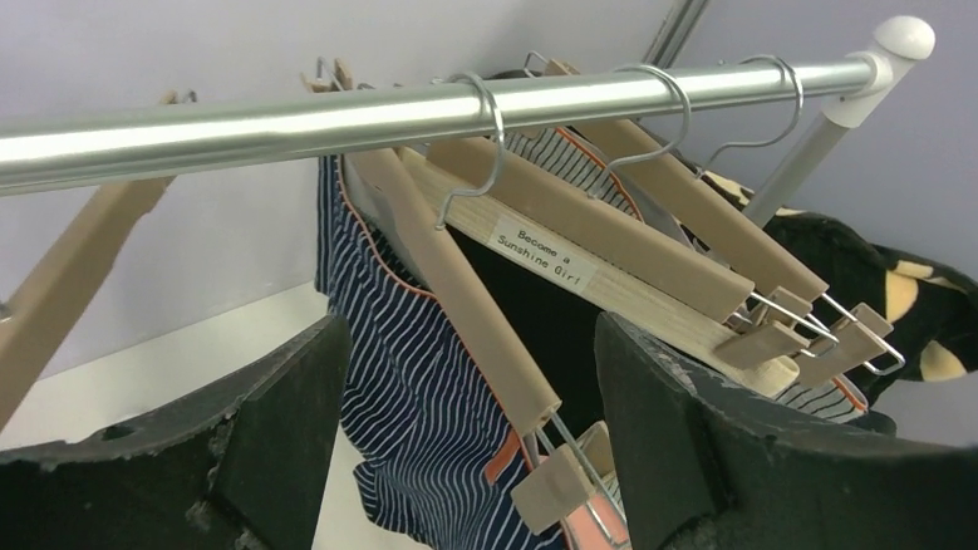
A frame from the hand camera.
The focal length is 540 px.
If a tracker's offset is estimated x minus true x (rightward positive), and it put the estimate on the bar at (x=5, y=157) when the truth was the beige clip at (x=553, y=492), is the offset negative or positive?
negative
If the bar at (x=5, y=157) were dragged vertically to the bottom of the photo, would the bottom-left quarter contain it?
yes
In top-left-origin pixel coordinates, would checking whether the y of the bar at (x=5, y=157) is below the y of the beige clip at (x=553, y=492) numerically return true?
yes
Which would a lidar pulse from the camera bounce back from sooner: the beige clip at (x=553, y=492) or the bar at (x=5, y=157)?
the bar
